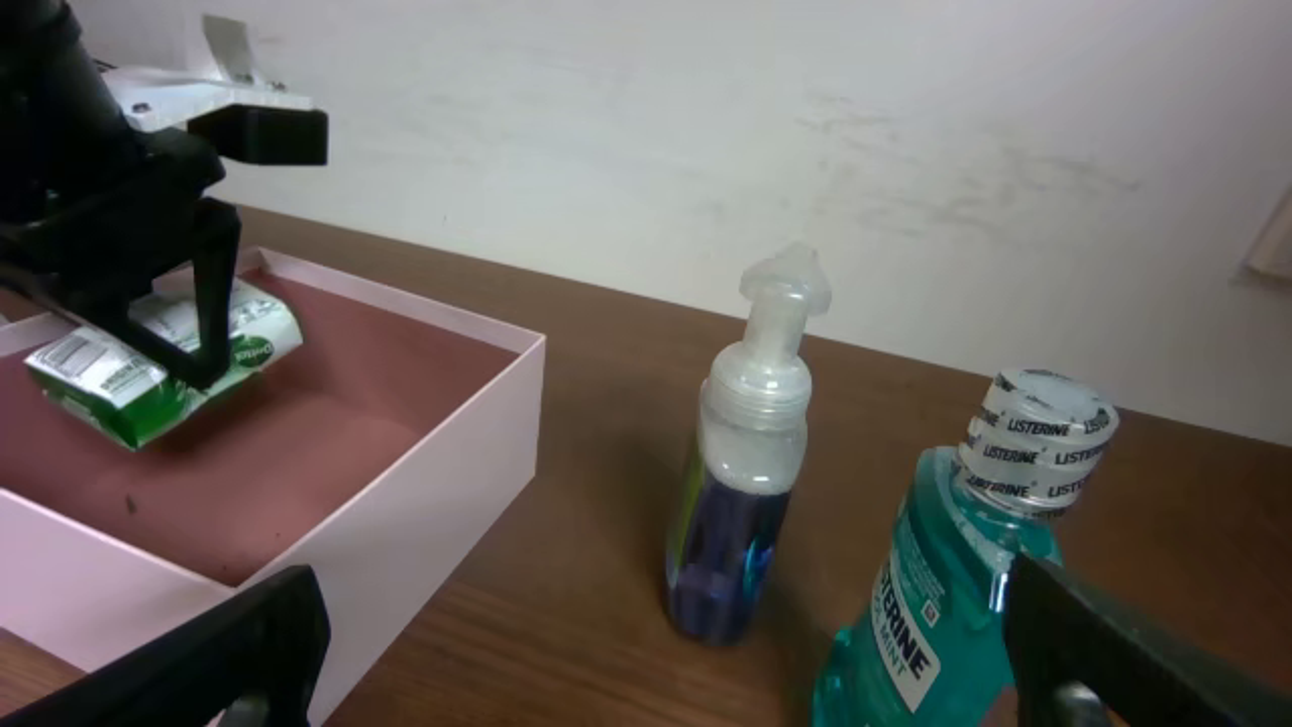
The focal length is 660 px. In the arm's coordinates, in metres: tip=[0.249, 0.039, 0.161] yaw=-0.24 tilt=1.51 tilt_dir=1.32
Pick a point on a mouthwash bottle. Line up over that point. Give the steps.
Mouthwash bottle: at (970, 604)
Where the gripper would land: below the image
Offset right in the image ≈ 0.099 m
Offset up in the image ≈ 0.059 m
Image right, in the arm's axes = (cos(yaw), sin(yaw)) = (cos(-0.24), sin(-0.24)) = (0.971, -0.238)
Image up, in the arm's axes = (-sin(yaw), cos(yaw)) = (0.238, 0.971)
Move = offset right × image right + offset up × image up = 0.099 × (0.971, -0.238) + 0.059 × (0.238, 0.971) = (0.110, 0.034) m
Target = tip + move = (0.249, 0.039) + (0.110, 0.034) = (0.359, 0.073) m
Distance to move = √(0.110² + 0.034²) = 0.115 m
Already lined up (within 0.02 m)? 0.115 ≥ 0.02, so no
